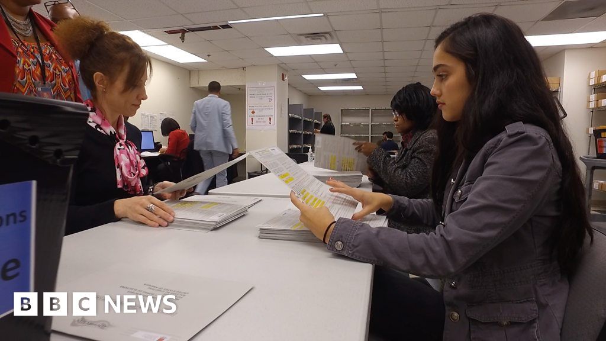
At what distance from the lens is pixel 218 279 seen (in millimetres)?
631

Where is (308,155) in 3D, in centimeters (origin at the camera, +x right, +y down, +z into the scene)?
(7, -20, 447)

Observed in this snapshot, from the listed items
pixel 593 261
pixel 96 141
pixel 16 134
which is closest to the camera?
pixel 16 134

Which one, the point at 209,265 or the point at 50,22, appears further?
the point at 50,22

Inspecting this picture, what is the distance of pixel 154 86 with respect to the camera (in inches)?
243

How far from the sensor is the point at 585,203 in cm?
71

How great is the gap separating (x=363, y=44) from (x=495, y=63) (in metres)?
4.87

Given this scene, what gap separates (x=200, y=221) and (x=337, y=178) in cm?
102

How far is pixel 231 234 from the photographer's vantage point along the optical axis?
0.94 m

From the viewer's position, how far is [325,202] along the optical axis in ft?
3.47

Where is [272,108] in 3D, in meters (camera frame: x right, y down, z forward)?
(-0.60, -1.23, 6.81)

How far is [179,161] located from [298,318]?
4237mm

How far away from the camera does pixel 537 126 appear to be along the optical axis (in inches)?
27.2

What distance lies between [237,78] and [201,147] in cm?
282

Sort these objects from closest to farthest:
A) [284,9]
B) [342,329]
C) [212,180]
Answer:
[342,329], [284,9], [212,180]

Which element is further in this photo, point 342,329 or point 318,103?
point 318,103

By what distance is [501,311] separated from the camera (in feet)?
2.34

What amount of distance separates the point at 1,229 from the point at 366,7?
414 cm

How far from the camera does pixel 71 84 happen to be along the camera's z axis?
129 cm

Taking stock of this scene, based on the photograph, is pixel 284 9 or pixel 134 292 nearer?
pixel 134 292

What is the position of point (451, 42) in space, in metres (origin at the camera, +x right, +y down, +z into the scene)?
(0.36, -0.31, 0.82)

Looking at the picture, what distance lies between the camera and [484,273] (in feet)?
2.42

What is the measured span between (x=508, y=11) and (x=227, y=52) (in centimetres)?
415
